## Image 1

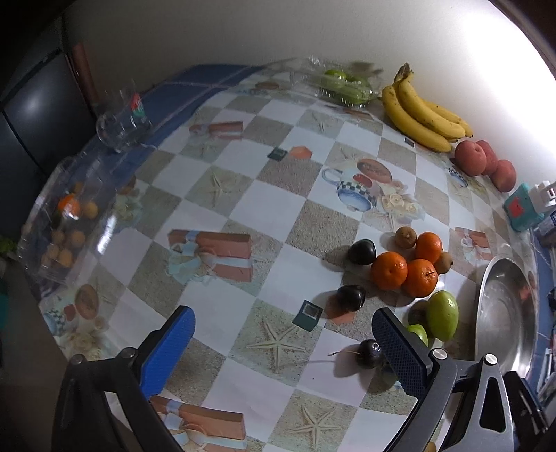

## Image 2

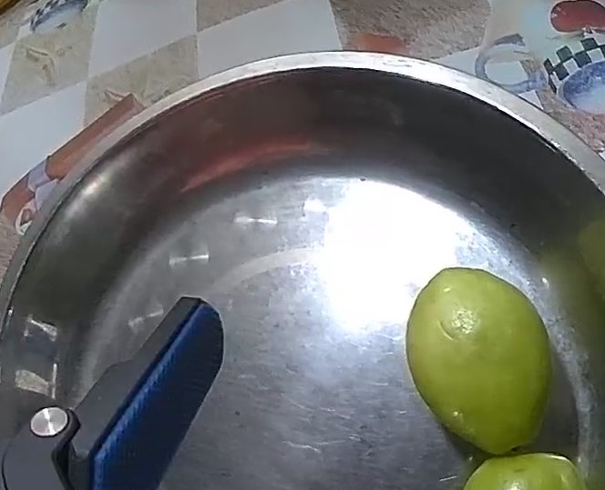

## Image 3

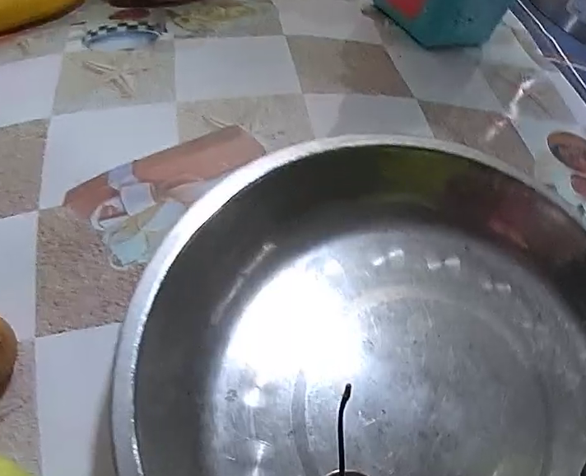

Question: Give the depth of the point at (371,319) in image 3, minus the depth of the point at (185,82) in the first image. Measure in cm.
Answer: -18.2 cm

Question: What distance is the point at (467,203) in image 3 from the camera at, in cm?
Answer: 22.7 cm

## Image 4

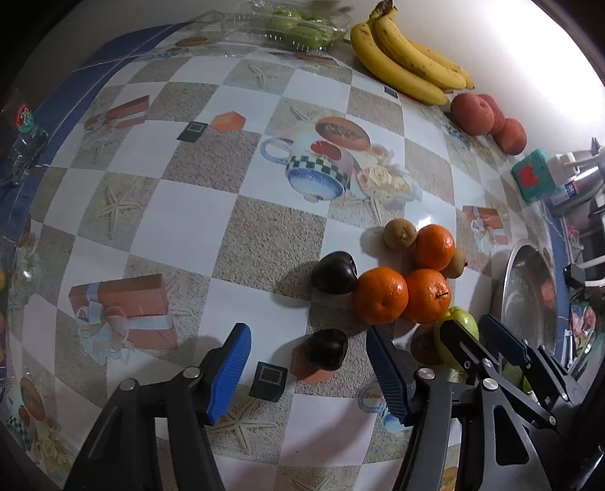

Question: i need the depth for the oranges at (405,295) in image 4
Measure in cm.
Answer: 13.4 cm

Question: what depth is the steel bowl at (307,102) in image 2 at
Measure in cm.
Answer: 19.3 cm

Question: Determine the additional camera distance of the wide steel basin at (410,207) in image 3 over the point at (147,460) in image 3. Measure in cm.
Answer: 9.5 cm

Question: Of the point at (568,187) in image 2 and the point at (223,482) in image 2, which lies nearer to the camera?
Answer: the point at (568,187) in image 2

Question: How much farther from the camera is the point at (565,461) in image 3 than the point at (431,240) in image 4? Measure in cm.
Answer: 2.9 cm

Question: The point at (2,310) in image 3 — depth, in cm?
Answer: 18.3 cm

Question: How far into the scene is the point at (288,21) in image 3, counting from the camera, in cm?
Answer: 31.7 cm

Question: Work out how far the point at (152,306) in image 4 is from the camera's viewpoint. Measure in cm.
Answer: 12.5 cm

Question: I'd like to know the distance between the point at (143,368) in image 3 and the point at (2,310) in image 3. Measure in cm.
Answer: 8.2 cm

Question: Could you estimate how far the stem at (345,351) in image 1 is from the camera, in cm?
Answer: 17.1 cm

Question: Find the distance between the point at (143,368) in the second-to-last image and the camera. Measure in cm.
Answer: 14.9 cm

